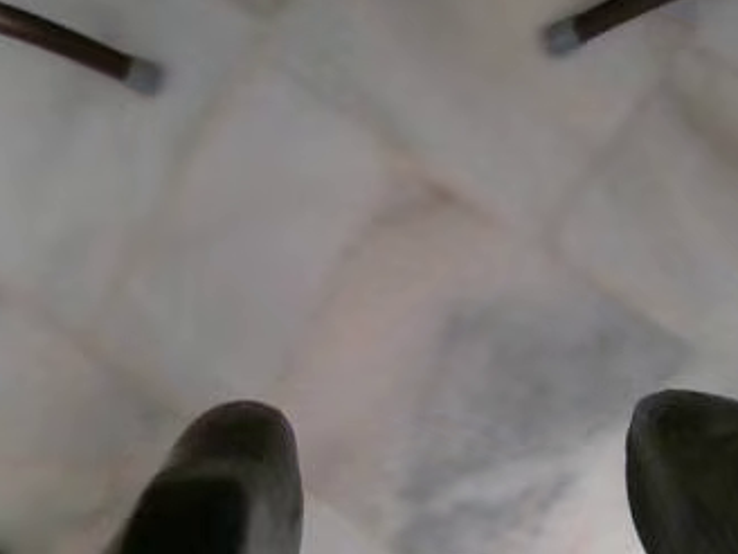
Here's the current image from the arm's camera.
Query: How far into the scene is pixel (113, 404), counting from the camera?
Options: 0.22 metres | 0.38 metres | 0.66 metres
Result: 0.66 metres
Query: Let me know the depth of pixel (167, 363).
Options: 1.72 metres | 0.67 metres | 1.07 metres
Result: 0.67 metres
Query: Is the camera more than 0.4 metres away from pixel (201, 73)?
Options: Yes | No
Result: Yes
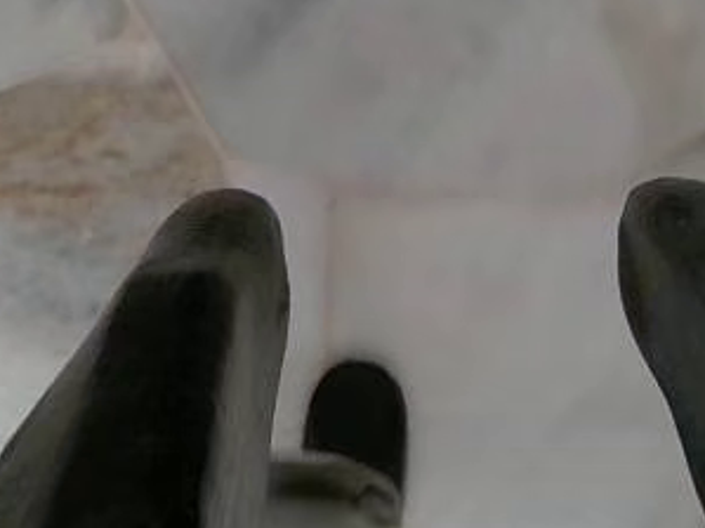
Query: How far into the scene is pixel (345, 255), counting from the camera?
Options: 0.68 metres | 0.96 metres | 1.34 metres
Result: 0.68 metres
Query: Let me know the depth of pixel (451, 272).
Options: 1.30 metres | 0.67 metres | 0.35 metres
Result: 0.67 metres
Query: Is the camera more than 0.4 metres away from pixel (482, 109)?
Options: Yes | No
Result: Yes
